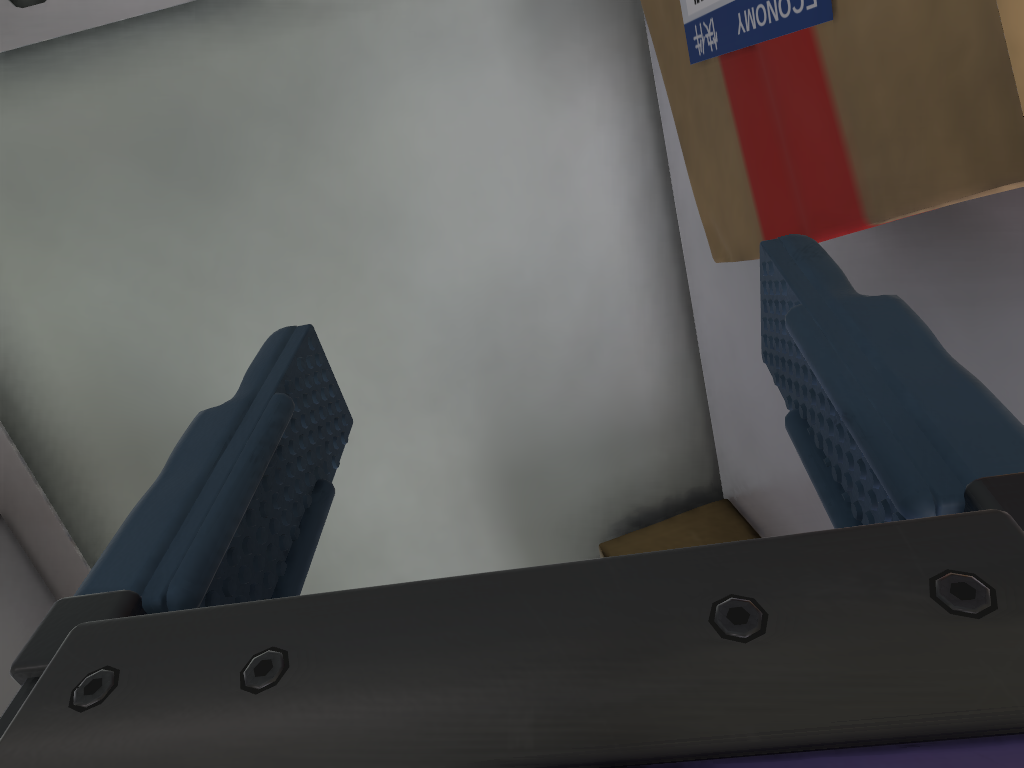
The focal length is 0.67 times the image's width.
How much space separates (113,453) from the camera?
43.6 cm

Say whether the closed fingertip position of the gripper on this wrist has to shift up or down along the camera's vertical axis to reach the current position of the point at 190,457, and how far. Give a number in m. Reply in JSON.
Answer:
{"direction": "down", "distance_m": 0.022}

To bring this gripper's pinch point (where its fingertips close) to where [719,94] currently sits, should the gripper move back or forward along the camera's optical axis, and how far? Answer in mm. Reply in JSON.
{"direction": "forward", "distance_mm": 46}

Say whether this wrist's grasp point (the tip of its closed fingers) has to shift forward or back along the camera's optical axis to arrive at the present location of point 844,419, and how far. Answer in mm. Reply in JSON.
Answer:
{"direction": "back", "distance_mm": 58}

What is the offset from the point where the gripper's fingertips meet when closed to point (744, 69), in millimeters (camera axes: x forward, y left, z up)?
(28, -55, 72)

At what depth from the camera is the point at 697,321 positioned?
0.441 m

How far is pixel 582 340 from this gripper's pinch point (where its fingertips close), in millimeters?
313

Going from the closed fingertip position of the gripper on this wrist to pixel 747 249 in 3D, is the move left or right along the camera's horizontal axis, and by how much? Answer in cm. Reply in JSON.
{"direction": "right", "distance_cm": 6.6}

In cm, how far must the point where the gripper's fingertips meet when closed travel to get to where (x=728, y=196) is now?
9.7

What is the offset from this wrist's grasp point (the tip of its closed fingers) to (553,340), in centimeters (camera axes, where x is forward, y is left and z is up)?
(30.6, -2.2, 1.9)

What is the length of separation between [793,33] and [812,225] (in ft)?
0.144

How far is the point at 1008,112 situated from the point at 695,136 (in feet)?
0.398

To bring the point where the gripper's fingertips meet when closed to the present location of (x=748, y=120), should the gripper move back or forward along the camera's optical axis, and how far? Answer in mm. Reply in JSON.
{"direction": "forward", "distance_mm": 34}

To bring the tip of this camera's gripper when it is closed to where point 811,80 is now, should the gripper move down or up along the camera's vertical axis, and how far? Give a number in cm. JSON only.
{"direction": "up", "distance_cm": 5.7}

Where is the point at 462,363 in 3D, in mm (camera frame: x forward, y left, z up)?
(454, 32, 13)

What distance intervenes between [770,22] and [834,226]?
5.0 cm

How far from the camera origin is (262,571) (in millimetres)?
116

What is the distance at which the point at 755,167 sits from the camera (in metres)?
0.191

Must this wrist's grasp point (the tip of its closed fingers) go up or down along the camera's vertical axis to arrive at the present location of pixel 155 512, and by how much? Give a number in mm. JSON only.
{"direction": "down", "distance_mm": 29}

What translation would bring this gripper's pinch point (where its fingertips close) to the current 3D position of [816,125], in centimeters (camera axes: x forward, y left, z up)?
(0.4, -6.3, 4.9)
